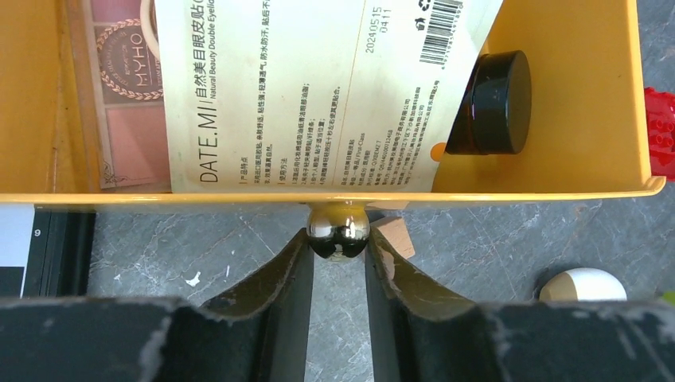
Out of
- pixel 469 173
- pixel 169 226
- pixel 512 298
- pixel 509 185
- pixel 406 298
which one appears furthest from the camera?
pixel 512 298

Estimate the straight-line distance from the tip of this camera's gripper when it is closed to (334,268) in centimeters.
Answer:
12.0

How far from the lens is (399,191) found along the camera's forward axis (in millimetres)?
159

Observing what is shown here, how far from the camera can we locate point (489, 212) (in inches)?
12.07

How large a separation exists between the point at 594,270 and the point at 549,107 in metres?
0.235

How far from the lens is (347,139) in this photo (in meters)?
0.138

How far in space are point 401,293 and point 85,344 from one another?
0.199 ft

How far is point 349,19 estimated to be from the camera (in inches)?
4.56

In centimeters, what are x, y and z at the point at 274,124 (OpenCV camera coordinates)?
(-2.6, -2.6, 13.2)

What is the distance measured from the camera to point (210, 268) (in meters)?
0.238

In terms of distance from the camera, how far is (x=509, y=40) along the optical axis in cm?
17.8

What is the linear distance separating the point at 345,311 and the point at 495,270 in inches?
5.59

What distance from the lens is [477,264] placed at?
0.982 feet

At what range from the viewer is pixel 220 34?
11.4 cm

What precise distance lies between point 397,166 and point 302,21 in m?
0.070

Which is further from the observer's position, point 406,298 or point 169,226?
point 169,226

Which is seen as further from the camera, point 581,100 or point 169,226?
point 169,226

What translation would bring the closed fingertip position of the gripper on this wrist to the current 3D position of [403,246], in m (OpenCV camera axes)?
(0.046, 0.020, 0.099)

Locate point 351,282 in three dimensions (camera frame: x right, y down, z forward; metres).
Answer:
(0.006, 0.070, 0.265)

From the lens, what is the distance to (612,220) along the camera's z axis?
34.9cm

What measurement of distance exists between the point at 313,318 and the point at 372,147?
0.162 metres

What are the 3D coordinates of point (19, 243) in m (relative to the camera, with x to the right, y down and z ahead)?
(-0.168, 0.027, 0.177)

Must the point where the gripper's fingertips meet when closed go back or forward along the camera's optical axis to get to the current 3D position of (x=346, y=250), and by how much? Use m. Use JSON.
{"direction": "back", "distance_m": 0.018}

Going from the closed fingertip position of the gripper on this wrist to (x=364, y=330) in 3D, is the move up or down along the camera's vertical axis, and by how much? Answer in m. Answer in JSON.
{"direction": "down", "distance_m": 0.089}

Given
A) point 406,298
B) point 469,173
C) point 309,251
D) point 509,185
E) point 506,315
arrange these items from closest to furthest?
point 506,315 < point 406,298 < point 309,251 < point 509,185 < point 469,173

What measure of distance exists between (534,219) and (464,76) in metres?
0.238

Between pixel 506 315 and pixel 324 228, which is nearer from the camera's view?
pixel 506 315
